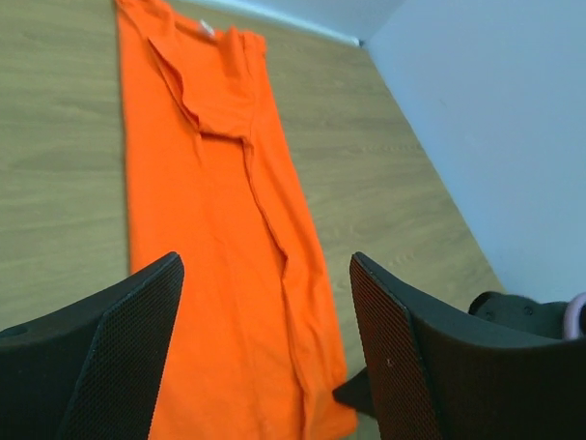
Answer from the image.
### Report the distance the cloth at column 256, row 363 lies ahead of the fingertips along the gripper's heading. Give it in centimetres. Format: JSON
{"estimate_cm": 4.5}

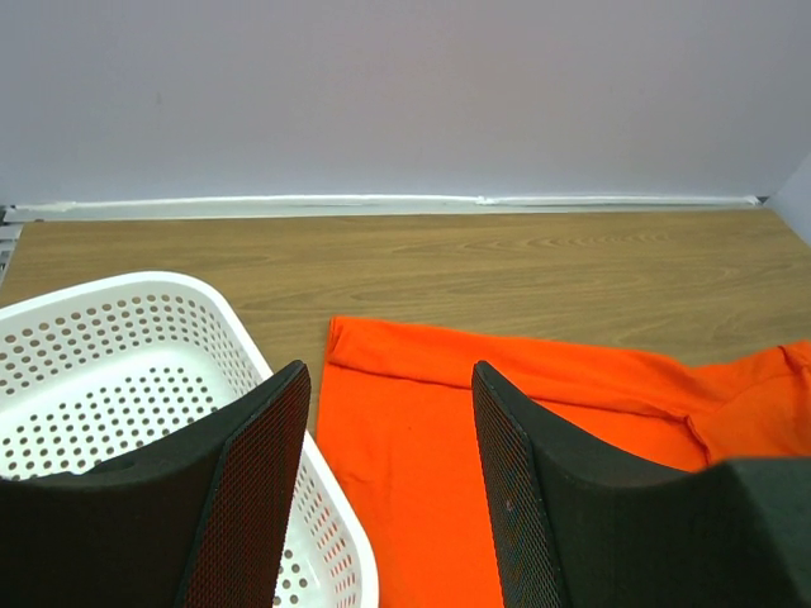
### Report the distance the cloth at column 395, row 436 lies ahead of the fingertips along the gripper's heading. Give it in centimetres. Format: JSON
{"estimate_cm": 11.8}

